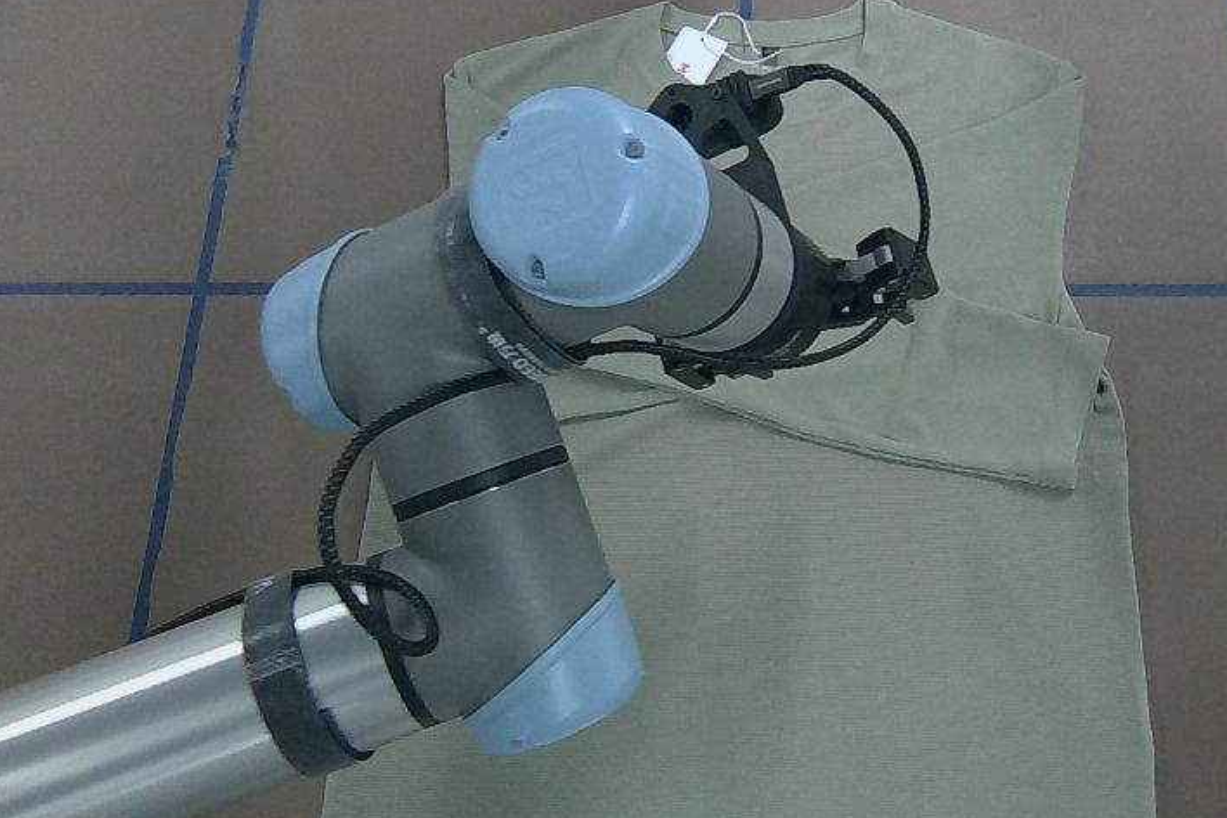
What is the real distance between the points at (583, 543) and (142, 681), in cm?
17.4
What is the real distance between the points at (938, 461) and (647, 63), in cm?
39.7
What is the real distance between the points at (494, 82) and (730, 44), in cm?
18.9
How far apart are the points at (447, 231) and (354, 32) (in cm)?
61.1
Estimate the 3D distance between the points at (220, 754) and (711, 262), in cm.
26.6
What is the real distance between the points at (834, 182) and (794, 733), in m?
0.413
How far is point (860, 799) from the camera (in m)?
0.767
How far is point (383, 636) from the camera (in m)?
0.469
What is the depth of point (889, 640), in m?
0.803
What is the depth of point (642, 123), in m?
0.429
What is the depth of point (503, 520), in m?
0.476
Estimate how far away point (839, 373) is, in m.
0.863
